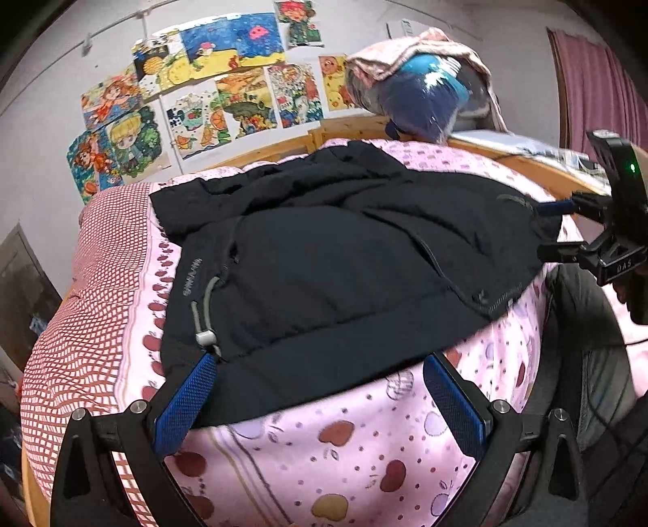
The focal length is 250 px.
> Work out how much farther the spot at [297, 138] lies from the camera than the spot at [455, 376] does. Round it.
41 inches
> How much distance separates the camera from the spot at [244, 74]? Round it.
33 inches
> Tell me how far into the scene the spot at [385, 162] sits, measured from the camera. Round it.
18 inches
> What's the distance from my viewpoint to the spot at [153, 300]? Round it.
8 inches
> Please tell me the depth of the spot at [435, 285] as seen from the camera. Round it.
7 inches
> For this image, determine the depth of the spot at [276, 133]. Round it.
43 inches
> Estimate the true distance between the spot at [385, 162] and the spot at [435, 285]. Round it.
15 inches
